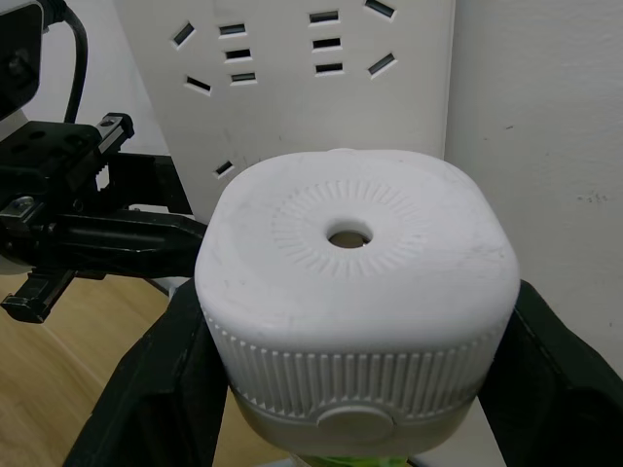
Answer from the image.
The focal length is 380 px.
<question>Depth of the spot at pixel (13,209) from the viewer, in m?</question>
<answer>0.119 metres</answer>
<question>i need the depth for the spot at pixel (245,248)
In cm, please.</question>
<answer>6.7 centimetres</answer>
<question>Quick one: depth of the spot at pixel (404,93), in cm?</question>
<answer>9.5 centimetres</answer>
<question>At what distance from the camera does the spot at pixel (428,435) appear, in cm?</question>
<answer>7.1 centimetres</answer>
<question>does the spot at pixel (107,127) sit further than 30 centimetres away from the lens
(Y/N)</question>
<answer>N</answer>
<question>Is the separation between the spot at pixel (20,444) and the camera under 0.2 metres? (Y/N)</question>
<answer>N</answer>
